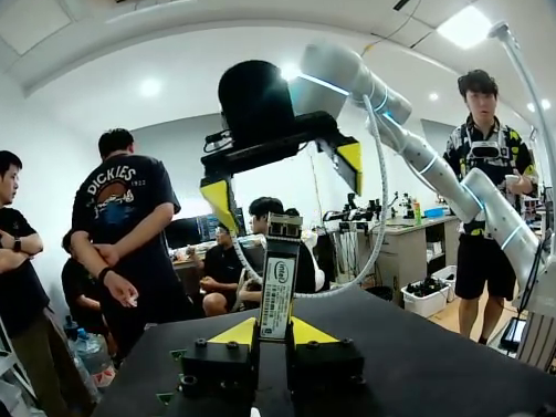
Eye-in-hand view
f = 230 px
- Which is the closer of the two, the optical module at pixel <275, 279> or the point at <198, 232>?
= optical module at pixel <275, 279>
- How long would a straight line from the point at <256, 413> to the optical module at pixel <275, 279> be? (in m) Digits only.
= 0.291
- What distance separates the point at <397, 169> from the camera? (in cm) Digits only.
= 319.9
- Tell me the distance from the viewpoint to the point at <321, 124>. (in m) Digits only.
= 0.215
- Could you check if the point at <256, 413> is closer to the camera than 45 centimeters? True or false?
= true
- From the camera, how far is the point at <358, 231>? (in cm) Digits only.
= 234.0
